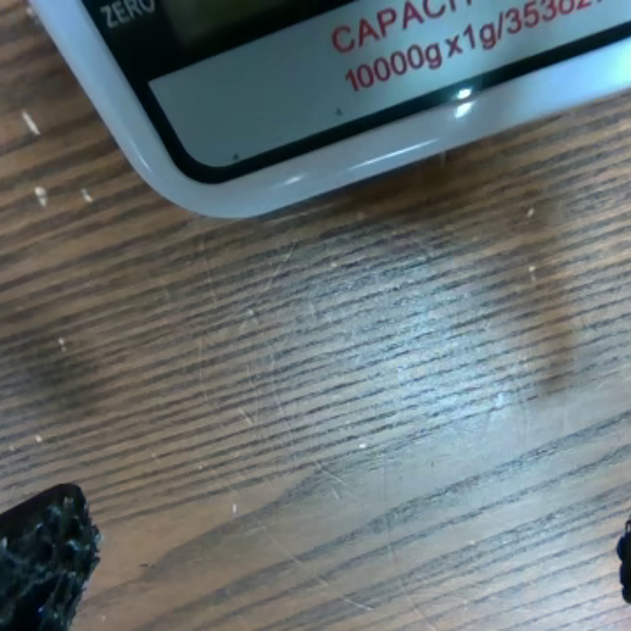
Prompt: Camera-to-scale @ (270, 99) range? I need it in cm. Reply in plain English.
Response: 6.6 centimetres, roughly.

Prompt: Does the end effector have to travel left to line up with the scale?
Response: yes

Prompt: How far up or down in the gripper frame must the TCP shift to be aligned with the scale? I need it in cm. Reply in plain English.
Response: Approximately 6.6 centimetres up.

